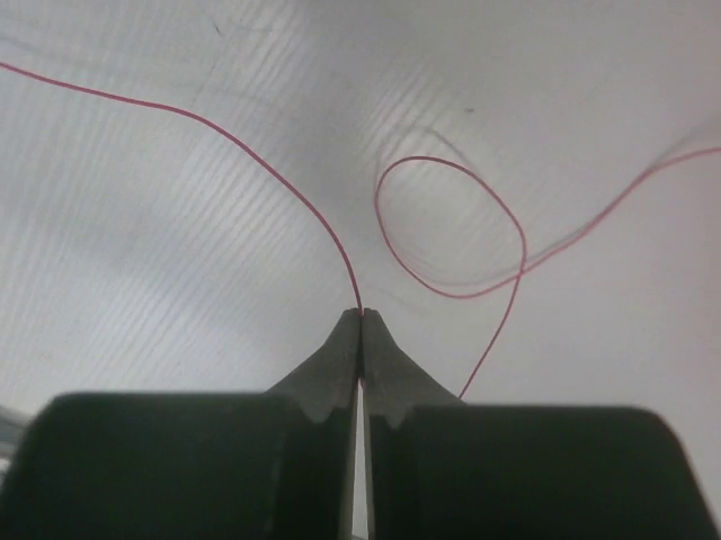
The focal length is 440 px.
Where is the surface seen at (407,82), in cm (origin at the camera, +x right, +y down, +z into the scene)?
(1.7, -7.4, 17.4)

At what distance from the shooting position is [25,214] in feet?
0.615

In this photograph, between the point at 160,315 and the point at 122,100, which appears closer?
the point at 122,100

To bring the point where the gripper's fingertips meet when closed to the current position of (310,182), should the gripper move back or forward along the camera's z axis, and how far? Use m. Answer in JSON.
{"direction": "forward", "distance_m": 0.042}

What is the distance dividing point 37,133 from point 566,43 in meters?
0.210

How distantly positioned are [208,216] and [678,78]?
0.678ft

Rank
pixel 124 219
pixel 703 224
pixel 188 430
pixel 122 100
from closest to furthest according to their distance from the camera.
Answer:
pixel 188 430
pixel 122 100
pixel 124 219
pixel 703 224

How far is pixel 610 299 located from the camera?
23.1cm

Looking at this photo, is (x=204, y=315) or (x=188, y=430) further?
(x=204, y=315)

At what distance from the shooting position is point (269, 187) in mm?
191

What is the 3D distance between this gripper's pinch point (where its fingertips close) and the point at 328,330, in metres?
0.082

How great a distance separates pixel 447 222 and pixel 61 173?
166 millimetres

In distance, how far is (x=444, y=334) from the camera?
0.233 meters

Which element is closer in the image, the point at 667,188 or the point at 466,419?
the point at 466,419

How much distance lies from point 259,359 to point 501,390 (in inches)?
5.46

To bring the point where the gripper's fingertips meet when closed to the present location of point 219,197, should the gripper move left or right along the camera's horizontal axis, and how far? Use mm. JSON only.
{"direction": "left", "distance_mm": 61}

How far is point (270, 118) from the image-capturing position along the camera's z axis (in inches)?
7.03

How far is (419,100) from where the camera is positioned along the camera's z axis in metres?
0.178

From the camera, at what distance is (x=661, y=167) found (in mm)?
199

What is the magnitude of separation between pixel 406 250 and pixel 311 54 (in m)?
0.092

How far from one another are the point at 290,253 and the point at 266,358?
6.4 cm

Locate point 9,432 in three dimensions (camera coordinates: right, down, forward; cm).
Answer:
(-19.9, 9.2, 24.5)

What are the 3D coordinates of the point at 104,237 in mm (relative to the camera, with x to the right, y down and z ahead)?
(-116, -14, 196)

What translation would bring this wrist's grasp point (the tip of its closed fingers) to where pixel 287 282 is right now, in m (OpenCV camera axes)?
(-0.035, -0.011, 0.065)

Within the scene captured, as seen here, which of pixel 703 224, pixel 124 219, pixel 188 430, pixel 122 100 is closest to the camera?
pixel 188 430

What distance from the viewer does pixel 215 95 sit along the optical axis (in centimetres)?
17.3

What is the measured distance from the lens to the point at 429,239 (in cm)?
20.7
